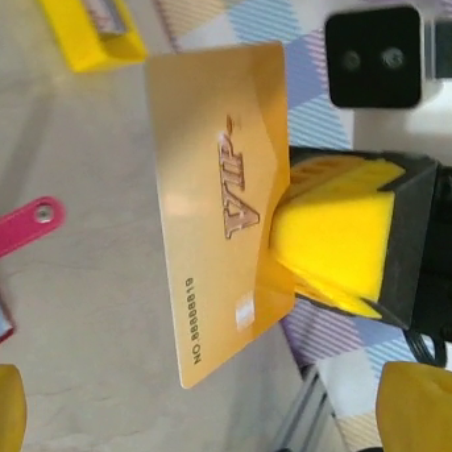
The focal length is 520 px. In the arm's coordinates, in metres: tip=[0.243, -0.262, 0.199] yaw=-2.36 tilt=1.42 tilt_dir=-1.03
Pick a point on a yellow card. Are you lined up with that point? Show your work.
Yellow card: pixel (219, 102)
Spot straight below the gripper: left of the picture
Offset right in the picture ≈ -0.013 m, after correcting for the viewing angle (in raw pixels, the point is right of the landing spot)
Offset up in the picture ≈ 0.066 m
Picture right, in the arm's axes = (cos(yaw), sin(yaw)) = (cos(-2.36), sin(-2.36)) = (-0.710, -0.704)
Picture up, in the arm's axes = (-sin(yaw), cos(yaw)) = (0.704, -0.710)
Move = offset right × picture right + offset up × picture up = -0.013 × (-0.710, -0.704) + 0.066 × (0.704, -0.710) = (0.056, -0.038) m
Goal = tip + move = (0.243, -0.262) + (0.056, -0.038) = (0.299, -0.300) m
Distance to move = √(0.056² + (-0.038)²) = 0.068 m
Lined up (within 0.02 m)? 0.068 ≥ 0.02, so no
